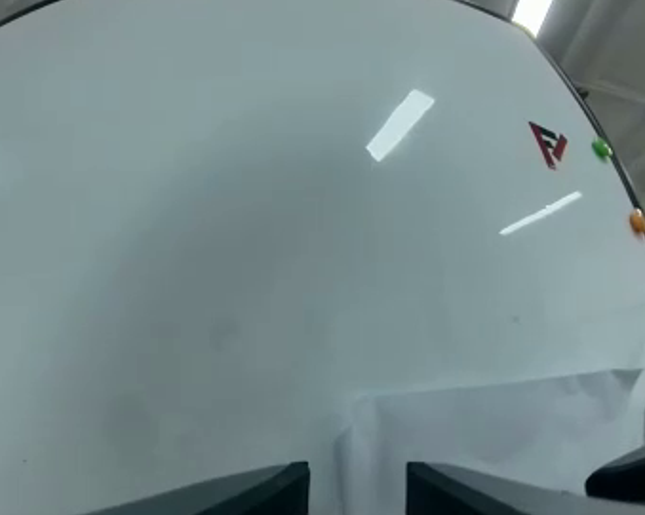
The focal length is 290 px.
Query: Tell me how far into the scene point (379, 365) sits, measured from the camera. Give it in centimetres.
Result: Approximately 12.4cm.
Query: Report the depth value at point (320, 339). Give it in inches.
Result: Approximately 5.0in.
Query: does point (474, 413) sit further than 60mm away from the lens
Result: yes
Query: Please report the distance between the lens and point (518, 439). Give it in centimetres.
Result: The camera is 11.3cm from point (518, 439).
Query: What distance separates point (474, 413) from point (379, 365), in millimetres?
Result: It comes to 58mm.
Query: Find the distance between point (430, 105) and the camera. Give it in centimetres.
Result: I'd say 21.2cm.
